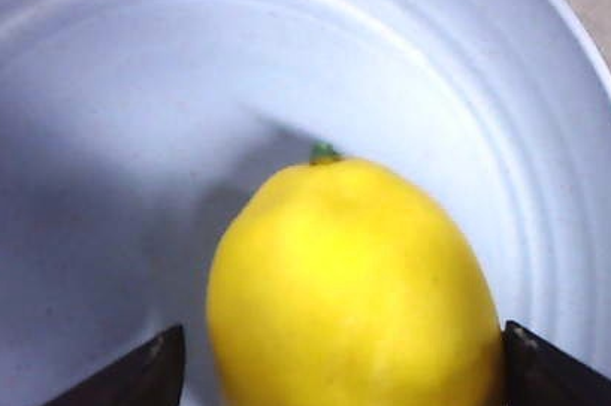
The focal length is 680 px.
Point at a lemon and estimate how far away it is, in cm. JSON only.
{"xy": [354, 324], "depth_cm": 11.5}
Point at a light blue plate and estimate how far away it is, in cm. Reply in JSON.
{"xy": [109, 36], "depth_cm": 17.6}
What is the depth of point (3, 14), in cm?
16.7
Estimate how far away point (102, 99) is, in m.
0.172
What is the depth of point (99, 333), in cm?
15.9
